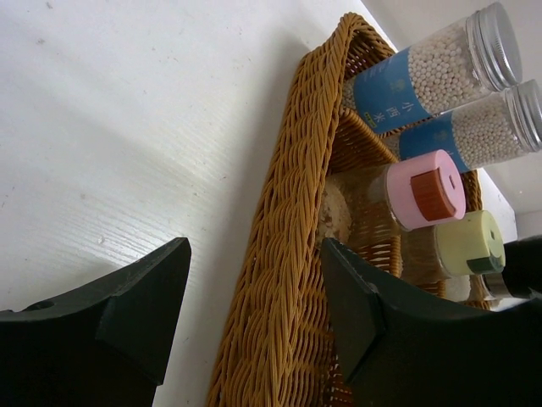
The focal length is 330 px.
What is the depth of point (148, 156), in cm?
20.4
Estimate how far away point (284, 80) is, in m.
0.308
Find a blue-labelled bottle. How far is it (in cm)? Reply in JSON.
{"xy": [469, 59], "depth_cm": 22.2}
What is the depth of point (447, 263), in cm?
24.7
